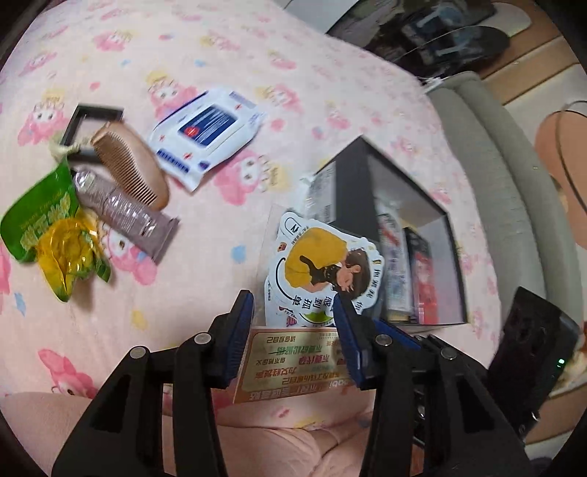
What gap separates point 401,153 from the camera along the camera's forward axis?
1.838ft

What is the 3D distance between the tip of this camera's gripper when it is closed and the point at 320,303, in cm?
2.0

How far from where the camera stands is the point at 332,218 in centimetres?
27.0

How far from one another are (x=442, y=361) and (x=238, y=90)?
0.40 metres

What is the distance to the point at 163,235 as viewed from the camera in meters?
0.18

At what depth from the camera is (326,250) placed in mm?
142

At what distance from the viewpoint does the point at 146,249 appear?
0.559 ft

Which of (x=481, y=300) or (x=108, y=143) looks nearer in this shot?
(x=108, y=143)

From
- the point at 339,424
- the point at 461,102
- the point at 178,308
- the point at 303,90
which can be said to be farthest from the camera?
the point at 461,102

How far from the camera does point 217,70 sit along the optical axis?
0.939ft

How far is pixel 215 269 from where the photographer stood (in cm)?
20.8

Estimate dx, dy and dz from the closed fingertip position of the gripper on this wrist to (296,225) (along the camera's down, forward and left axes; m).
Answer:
(-0.043, 0.002, -0.003)

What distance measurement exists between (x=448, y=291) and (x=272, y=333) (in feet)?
1.34

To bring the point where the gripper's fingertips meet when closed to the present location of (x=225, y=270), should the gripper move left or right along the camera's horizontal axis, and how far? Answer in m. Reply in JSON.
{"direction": "left", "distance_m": 0.065}

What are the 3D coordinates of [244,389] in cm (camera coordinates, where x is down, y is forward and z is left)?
(8.7, 10.7, 2.7)

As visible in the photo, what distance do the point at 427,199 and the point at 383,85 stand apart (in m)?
0.71

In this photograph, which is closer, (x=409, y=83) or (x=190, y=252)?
(x=190, y=252)

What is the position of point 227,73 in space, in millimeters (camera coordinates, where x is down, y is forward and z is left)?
(-283, 297, 110)

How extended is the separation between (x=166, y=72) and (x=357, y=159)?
0.31 m

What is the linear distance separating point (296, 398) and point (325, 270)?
7.27 inches

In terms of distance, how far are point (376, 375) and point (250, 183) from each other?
9.33 inches

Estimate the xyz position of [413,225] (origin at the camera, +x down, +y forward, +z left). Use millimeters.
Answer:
(-30, 445, -267)

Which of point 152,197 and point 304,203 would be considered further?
point 304,203

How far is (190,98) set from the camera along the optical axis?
24.8 cm

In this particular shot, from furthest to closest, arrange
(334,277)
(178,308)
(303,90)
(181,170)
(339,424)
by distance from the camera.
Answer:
1. (303,90)
2. (339,424)
3. (181,170)
4. (178,308)
5. (334,277)

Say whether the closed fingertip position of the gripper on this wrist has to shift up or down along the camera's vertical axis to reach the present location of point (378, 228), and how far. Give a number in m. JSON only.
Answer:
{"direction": "up", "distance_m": 0.046}

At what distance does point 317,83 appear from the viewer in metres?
0.46
